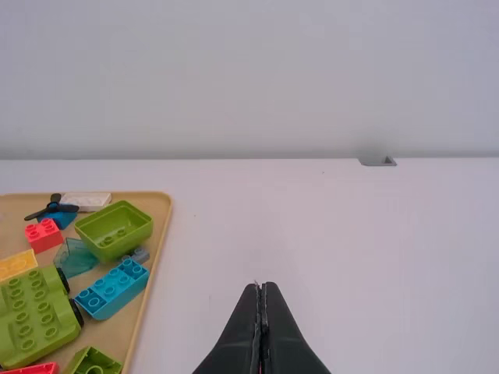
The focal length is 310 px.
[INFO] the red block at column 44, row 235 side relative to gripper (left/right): left
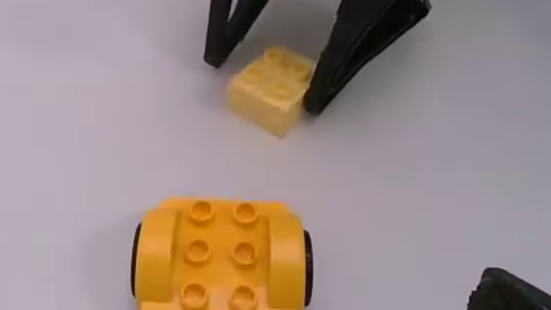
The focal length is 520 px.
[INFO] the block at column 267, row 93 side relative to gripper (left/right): right
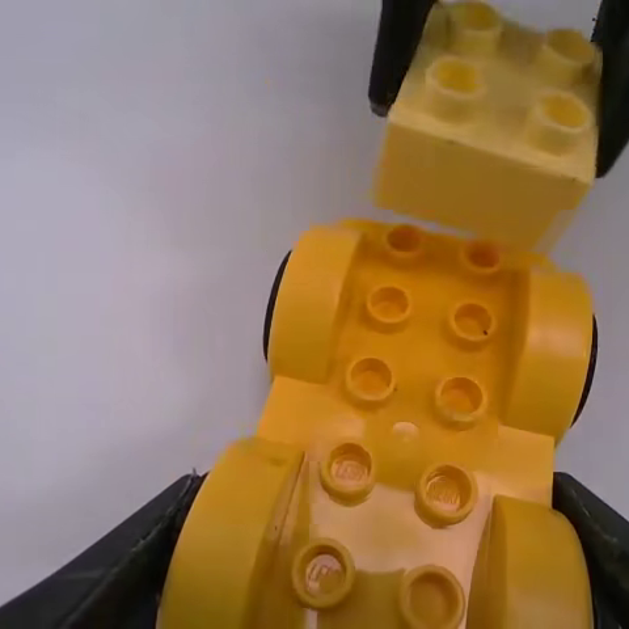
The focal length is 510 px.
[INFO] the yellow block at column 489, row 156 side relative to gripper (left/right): right
